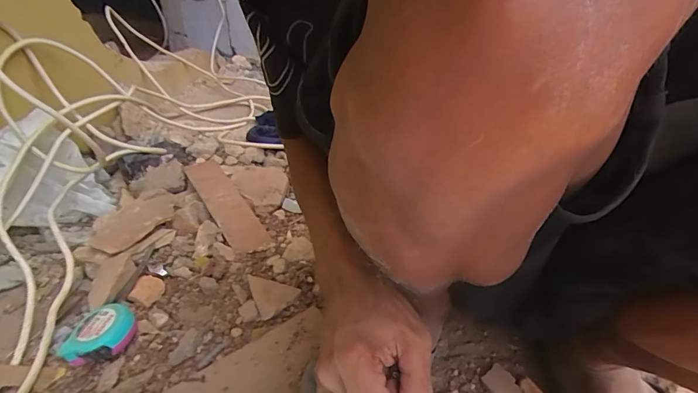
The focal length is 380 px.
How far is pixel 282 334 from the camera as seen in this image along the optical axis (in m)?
0.468

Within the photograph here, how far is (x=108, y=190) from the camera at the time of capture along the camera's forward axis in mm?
698

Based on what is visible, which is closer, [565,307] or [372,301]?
[372,301]

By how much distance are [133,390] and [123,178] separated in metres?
0.421

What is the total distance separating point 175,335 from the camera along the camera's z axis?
0.460 metres

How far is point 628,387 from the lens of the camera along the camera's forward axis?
35.2cm

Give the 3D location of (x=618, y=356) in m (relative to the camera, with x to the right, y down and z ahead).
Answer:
(0.226, 0.134, 0.322)

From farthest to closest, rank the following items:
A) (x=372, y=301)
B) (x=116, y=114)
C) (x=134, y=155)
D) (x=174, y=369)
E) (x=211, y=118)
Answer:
(x=211, y=118) → (x=116, y=114) → (x=134, y=155) → (x=174, y=369) → (x=372, y=301)

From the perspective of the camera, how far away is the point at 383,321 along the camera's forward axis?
0.260m

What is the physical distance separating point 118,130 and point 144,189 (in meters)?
0.206

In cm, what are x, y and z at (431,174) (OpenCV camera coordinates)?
(2.5, -0.7, 11.6)

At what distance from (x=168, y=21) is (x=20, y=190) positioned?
0.997 meters

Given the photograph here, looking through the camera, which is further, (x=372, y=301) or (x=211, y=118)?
(x=211, y=118)

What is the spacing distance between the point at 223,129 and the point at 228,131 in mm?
14

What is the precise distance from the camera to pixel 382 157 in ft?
0.393

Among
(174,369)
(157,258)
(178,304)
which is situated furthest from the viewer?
(157,258)

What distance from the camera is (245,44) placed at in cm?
134.0

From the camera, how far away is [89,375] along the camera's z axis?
0.422 meters

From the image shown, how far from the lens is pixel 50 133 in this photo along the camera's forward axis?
2.032 ft

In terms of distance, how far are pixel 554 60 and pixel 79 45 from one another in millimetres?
828

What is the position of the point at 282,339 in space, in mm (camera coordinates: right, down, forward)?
(-80, 172, 462)

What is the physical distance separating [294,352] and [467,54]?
42.3cm
